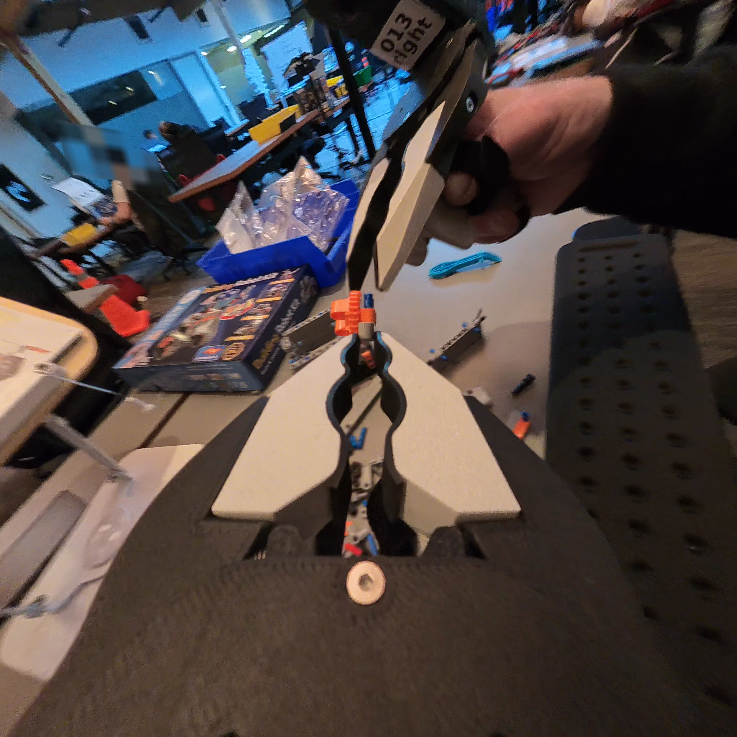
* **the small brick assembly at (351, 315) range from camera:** 0.156m
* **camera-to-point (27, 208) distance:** 4.892m
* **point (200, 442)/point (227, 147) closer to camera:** Point (200, 442)
